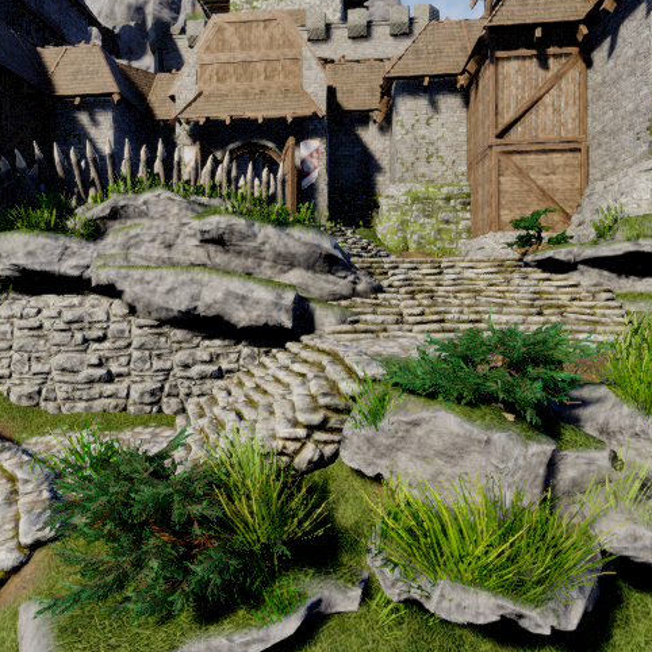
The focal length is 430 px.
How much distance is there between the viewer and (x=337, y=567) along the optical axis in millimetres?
4565

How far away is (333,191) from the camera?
2065cm

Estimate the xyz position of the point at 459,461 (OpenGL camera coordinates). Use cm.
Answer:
(124, -126, -416)

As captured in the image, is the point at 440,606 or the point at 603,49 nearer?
the point at 440,606

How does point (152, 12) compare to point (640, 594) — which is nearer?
point (640, 594)

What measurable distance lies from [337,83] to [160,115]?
8.82 meters

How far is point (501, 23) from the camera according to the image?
13420 millimetres

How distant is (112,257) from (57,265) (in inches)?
48.7

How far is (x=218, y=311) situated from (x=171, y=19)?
90846 millimetres

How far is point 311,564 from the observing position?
14.9 ft

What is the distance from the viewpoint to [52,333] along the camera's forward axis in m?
9.87

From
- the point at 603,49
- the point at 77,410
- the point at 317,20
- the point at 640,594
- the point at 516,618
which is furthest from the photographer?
the point at 317,20

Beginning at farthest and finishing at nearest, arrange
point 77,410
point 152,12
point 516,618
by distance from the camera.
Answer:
point 152,12, point 77,410, point 516,618

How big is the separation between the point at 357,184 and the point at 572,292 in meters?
12.1

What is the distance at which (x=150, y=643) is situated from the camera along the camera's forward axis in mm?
3732

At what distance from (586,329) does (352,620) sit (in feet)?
27.5

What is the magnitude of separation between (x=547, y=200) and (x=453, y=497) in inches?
518

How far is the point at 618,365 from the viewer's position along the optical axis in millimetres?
5295

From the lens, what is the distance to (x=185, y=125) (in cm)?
1781

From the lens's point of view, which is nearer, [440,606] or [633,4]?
[440,606]

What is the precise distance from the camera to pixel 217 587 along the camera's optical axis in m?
3.87

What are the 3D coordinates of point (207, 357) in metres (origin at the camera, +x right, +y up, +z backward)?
(-2.84, -0.73, -10.31)

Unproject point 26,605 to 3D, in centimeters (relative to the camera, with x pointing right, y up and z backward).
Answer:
(-326, -302, -477)
